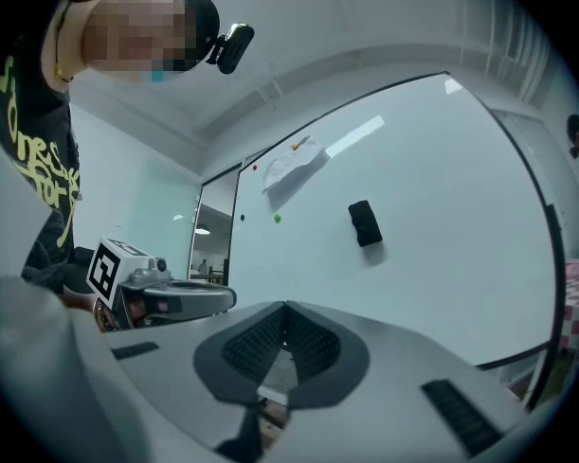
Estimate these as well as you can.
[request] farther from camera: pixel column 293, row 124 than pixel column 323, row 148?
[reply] Yes
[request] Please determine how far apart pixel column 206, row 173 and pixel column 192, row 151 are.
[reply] Approx. 64.8 cm
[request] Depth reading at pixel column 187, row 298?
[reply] Approx. 11.6 cm
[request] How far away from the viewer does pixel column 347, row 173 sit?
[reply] Approx. 40.2 cm
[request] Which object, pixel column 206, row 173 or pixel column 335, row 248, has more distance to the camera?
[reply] Pixel column 206, row 173
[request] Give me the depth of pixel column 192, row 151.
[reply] Approx. 206.8 cm
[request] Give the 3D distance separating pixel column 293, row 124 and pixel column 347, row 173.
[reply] Approx. 146.4 cm
